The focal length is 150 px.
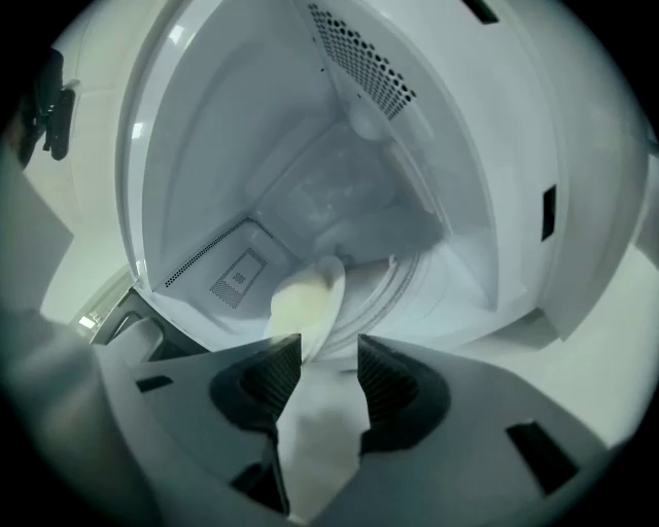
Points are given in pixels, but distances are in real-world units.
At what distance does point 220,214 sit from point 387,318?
0.28m

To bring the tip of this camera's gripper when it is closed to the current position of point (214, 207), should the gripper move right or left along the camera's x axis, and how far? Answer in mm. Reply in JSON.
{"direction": "left", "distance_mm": 166}

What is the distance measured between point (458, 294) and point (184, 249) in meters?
0.30

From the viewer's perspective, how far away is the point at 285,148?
22.3cm

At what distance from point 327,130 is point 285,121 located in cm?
8.8

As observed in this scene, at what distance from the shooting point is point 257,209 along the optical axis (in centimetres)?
32.8

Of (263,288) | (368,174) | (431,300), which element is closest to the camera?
(431,300)

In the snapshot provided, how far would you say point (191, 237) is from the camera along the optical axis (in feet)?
0.58

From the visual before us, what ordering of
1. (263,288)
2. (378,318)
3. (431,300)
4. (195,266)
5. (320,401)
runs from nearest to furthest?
(431,300), (378,318), (320,401), (195,266), (263,288)

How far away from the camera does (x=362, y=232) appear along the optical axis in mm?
253

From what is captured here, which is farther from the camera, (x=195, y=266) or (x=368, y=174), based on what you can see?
(x=368, y=174)

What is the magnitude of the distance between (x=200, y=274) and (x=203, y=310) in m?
0.06

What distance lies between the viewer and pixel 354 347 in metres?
0.12

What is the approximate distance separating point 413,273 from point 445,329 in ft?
0.20

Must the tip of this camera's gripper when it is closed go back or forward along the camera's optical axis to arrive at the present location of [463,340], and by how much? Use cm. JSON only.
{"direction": "back", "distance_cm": 2.9}

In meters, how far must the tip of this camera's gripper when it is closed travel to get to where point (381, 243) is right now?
0.13

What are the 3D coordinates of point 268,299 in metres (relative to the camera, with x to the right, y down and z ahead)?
(-0.120, 0.074, 0.289)

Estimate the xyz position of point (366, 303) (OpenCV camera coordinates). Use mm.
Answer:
(33, 38, 135)

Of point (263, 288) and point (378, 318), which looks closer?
point (378, 318)

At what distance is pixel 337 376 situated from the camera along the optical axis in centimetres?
15.7

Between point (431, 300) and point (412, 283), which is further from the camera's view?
point (412, 283)

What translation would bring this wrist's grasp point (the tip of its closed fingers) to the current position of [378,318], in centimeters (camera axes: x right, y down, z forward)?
(4.7, -0.6, 1.4)

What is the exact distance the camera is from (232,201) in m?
0.23

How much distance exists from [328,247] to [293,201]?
12.9 centimetres

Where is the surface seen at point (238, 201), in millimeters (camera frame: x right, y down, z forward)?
(-168, -111, 254)

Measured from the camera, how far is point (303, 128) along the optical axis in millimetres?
198

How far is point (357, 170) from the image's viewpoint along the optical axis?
265 mm
